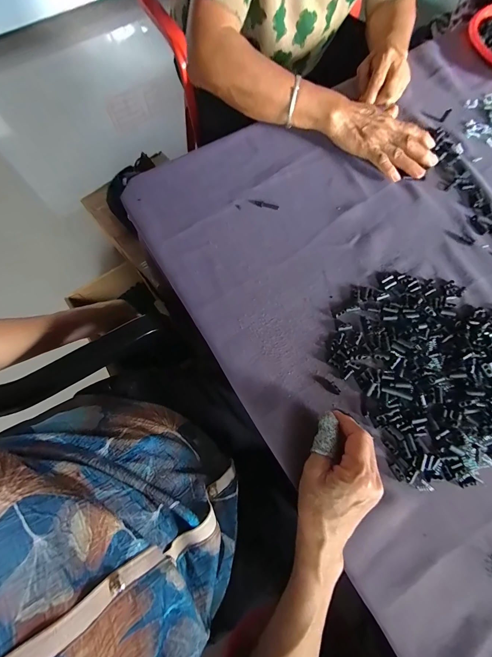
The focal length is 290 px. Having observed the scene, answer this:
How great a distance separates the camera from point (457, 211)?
0.423m

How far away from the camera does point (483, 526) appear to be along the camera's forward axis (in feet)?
0.966

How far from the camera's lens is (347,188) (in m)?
0.434

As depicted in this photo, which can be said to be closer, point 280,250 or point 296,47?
point 280,250

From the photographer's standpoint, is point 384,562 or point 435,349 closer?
point 384,562

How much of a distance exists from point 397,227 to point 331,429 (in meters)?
0.306

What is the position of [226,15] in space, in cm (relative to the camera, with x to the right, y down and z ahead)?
(-2.8, -43.4, 39.7)

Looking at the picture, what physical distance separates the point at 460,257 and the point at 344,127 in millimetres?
255

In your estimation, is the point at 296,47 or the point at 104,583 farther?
the point at 296,47

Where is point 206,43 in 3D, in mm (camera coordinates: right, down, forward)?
(-55, -399, 401)

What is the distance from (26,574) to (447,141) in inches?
27.39

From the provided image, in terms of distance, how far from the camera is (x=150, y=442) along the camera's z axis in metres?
0.299

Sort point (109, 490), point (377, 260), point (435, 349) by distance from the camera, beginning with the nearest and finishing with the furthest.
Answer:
point (109, 490), point (435, 349), point (377, 260)

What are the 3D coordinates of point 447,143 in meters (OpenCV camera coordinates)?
(0.322, -0.295, 0.457)

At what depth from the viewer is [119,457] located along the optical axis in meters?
0.285

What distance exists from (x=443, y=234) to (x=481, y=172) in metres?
0.148

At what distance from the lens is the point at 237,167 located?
0.451m

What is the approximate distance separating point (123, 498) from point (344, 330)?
296 mm

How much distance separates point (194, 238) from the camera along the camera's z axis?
408mm

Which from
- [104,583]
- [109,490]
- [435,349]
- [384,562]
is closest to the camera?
[104,583]

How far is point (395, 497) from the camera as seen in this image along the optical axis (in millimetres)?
301

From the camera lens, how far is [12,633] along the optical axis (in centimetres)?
15.4

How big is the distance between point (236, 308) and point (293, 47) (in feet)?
1.848
